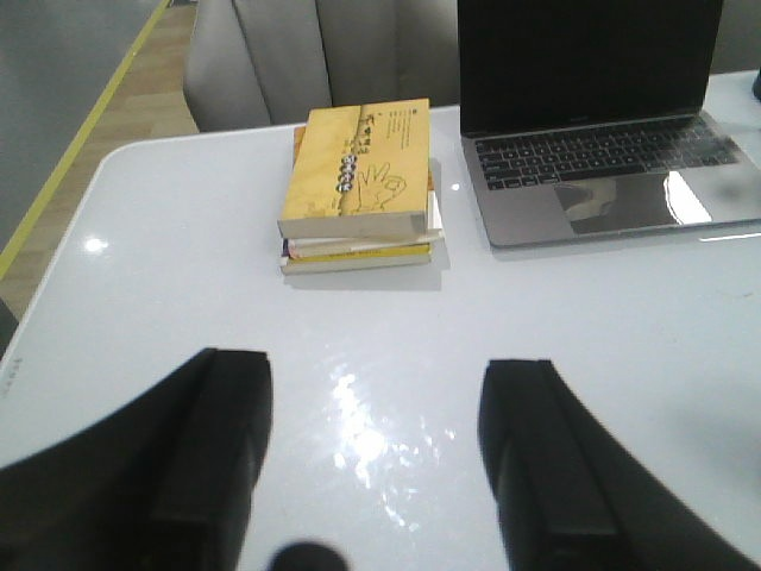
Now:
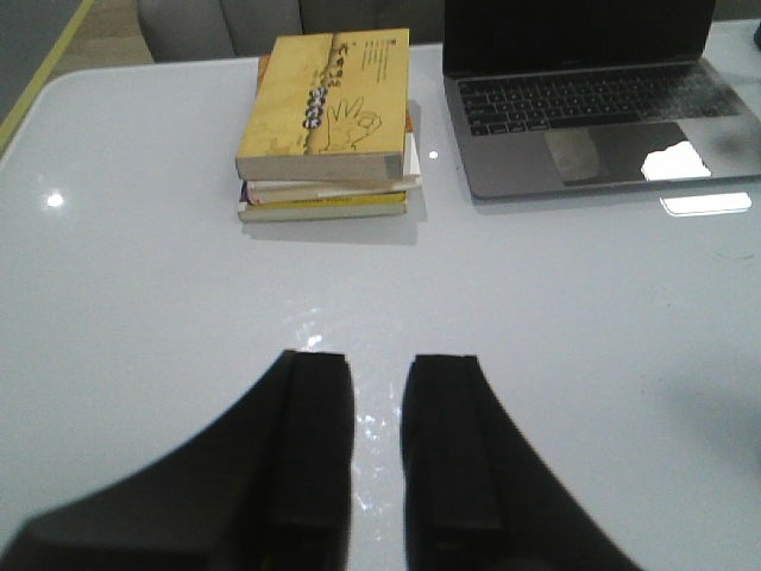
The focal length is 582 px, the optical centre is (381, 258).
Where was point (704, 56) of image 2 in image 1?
[704, 108]
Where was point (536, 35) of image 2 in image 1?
[545, 96]
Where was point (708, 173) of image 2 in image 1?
[709, 218]
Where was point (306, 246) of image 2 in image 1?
[341, 295]
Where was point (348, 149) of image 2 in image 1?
[378, 209]
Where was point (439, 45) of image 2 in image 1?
[456, 107]
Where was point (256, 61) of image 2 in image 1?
[291, 129]
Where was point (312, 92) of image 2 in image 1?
[343, 159]
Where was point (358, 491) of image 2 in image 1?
[396, 510]
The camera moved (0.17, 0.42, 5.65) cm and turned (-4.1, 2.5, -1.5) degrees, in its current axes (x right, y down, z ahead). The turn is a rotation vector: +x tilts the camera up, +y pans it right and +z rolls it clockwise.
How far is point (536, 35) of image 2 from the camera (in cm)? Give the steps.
Match in image 1: (545, 96)
Lens distortion: small
Without the rotation = (545, 96) rotated by (4.1, -2.5, 1.5) degrees = (526, 56)
Parallax in y = 56 − 35 = 21 px
Pixels from centre = 56 − 258 = -202 px
Depth = (focal length × move down − pixels from centre × move ahead) / parallax = (582 × 0.42 − (-202) × 5.65) / 21 = (244.44 − (-1141.3)) / 21 = 1385.74 / 21 = 66.0 cm
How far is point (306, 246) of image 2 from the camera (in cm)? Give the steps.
Match in image 1: (341, 295)
Lens distortion: small
Without the rotation = (341, 295) rotated by (4.1, -2.5, 1.5) degrees = (315, 252)
Parallax in x = 315 − 306 = 9 px, too small to triangulate
Depth ≈ 51.4 cm
